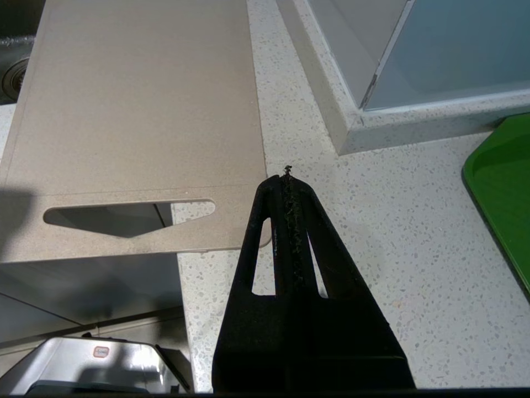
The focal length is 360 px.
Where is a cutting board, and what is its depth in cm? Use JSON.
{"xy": [137, 129], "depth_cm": 35.6}
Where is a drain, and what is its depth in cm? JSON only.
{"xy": [12, 82], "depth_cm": 65.2}
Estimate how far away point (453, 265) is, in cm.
31.2
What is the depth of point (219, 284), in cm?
29.3
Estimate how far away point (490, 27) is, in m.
0.26
